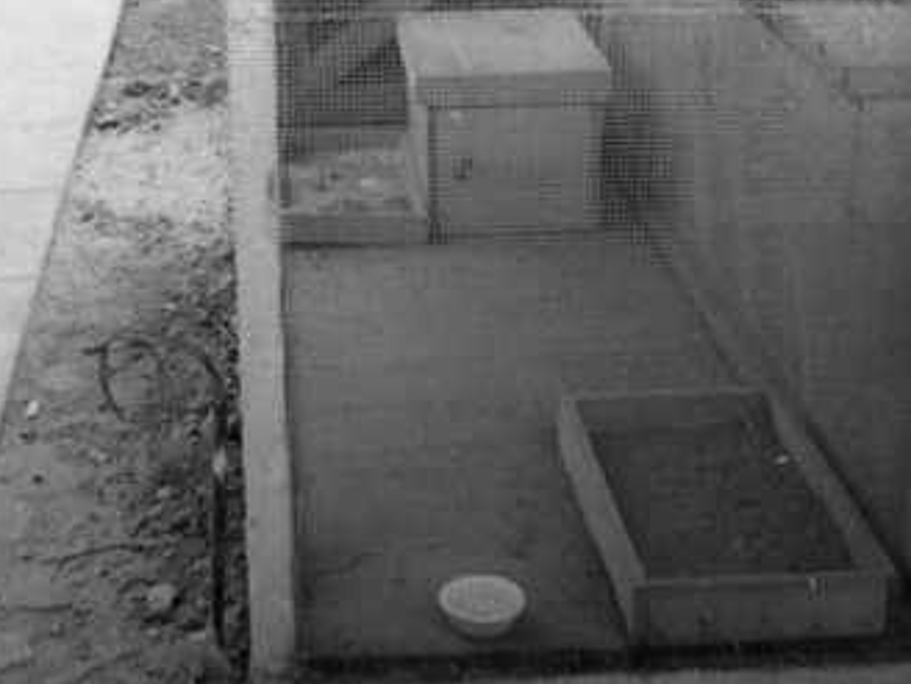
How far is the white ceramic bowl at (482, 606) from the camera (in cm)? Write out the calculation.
Endpoints: (437, 603), (526, 603)
Real size ≈ 17.3 cm
Apparent size = 526 - 437 = 89 px
Focal length ≈ 1780 px
Depth = focal length · real size / apparent size = 1780 · 17.3 / 89 = 346.0 cm
